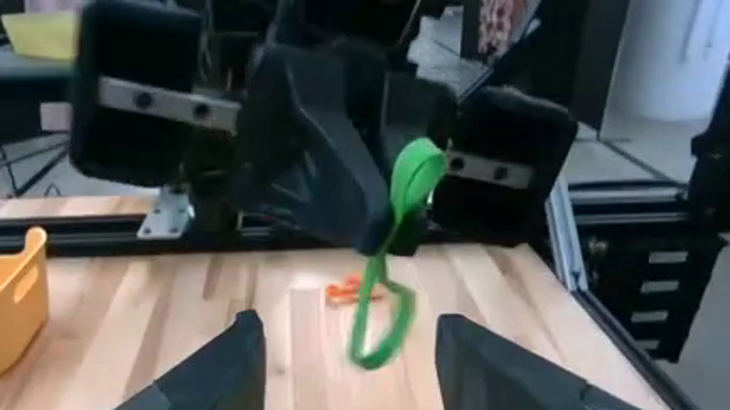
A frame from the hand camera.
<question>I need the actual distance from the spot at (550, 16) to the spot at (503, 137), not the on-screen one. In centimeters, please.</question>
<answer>37.8 cm</answer>
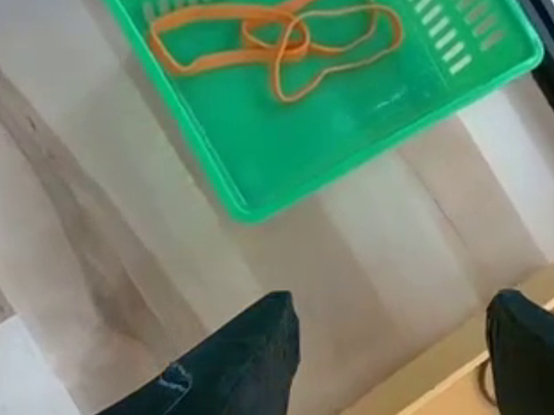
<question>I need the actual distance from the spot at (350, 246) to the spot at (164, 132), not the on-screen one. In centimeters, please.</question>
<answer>9.7 cm</answer>
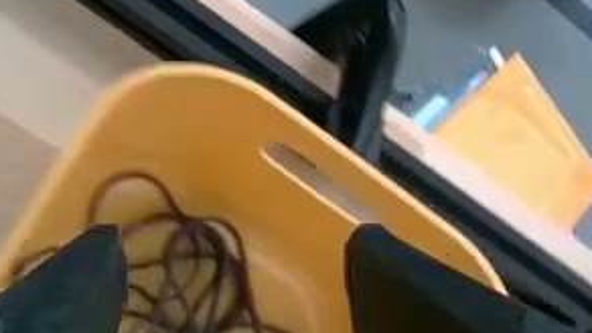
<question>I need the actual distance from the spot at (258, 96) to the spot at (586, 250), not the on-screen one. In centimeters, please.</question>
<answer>21.2 cm</answer>
